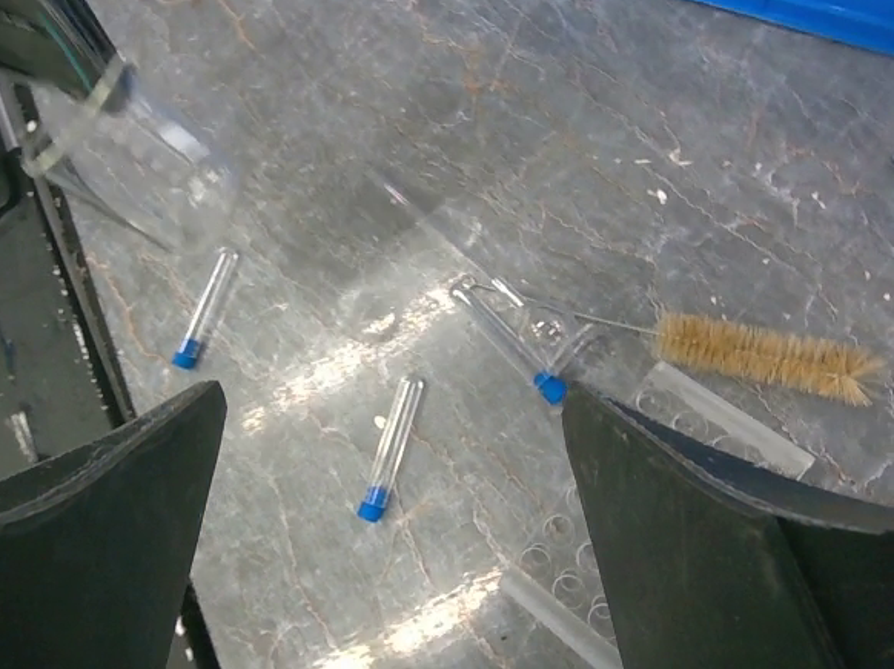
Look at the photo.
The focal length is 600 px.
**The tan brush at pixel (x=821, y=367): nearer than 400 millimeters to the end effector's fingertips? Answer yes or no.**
yes

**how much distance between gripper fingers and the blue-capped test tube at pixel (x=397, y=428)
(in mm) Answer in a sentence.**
Measured at the fingertips, my distance to the blue-capped test tube at pixel (x=397, y=428) is 203 millimeters.

